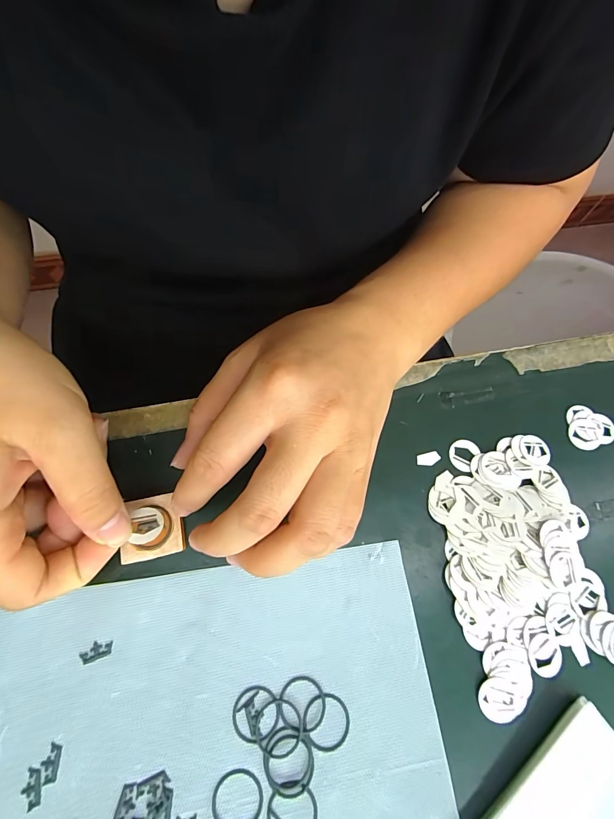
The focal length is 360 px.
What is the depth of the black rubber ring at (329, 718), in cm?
15.7
